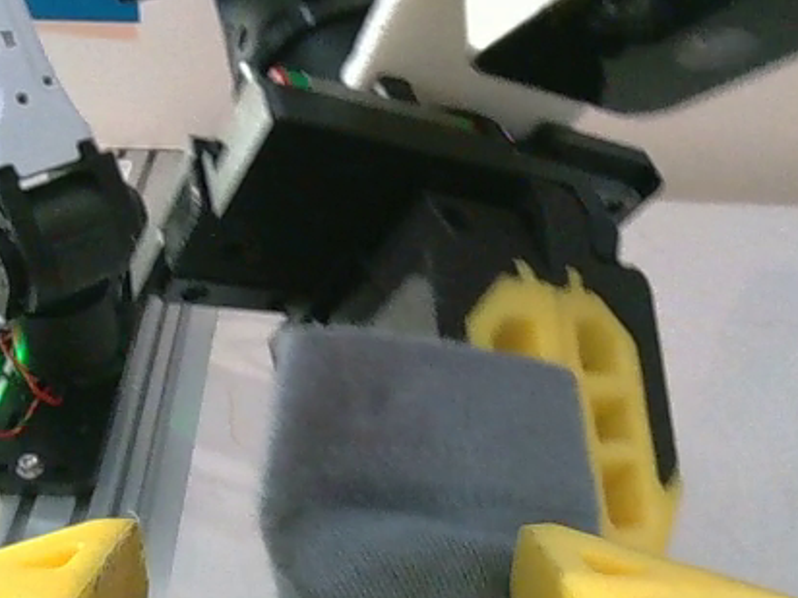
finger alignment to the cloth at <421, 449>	1 centimetre to the right, then 1 centimetre up
